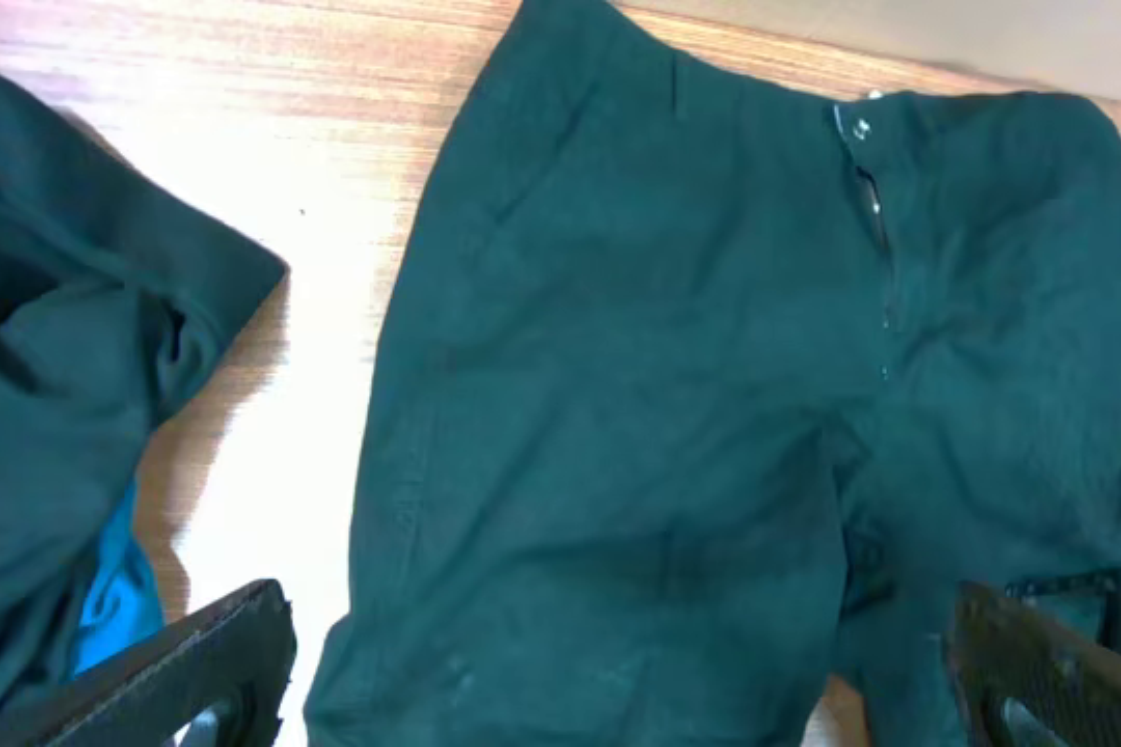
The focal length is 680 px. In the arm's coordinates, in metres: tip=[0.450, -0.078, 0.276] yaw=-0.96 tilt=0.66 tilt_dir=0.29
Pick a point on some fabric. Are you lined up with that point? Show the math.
Fabric: pixel (121, 619)
Going straight down, the gripper lands at: (497, 518)
Gap right in the image ~ -0.165 m
Gap up in the image ~ -0.044 m
Image right, in the arm's axes = (cos(yaw), sin(yaw)) = (cos(-0.96), sin(-0.96)) = (0.574, -0.819)
Image up, in the arm's axes = (-sin(yaw), cos(yaw)) = (0.819, 0.574)
Move = gap right * image right + gap up * image up = -0.165 * (0.574, -0.819) + (-0.044) * (0.819, 0.574) = (-0.131, 0.110) m
Goal = tip + move = (0.450, -0.078) + (-0.131, 0.110) = (0.319, 0.032) m
Length of the move = sqrt((-0.131)**2 + 0.110**2) = 0.171 m
Lined up (within 0.02 m)? 0.171 >= 0.02, so no
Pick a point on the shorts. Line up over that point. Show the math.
Shorts: pixel (750, 405)
Going straight down, the gripper lands at: (497, 518)
Gap right in the image ~ 0.148 m
Gap up in the image ~ 0.067 m
Image right, in the arm's axes = (cos(yaw), sin(yaw)) = (cos(-0.96), sin(-0.96)) = (0.574, -0.819)
Image up, in the arm's axes = (-sin(yaw), cos(yaw)) = (0.819, 0.574)
Move = gap right * image right + gap up * image up = 0.148 * (0.574, -0.819) + 0.067 * (0.819, 0.574) = (0.140, -0.083) m
Goal = tip + move = (0.450, -0.078) + (0.140, -0.083) = (0.590, -0.161) m
Length of the move = sqrt(0.140**2 + (-0.083)**2) = 0.163 m
Already lined up (within 0.02 m)? 0.163 >= 0.02, so no
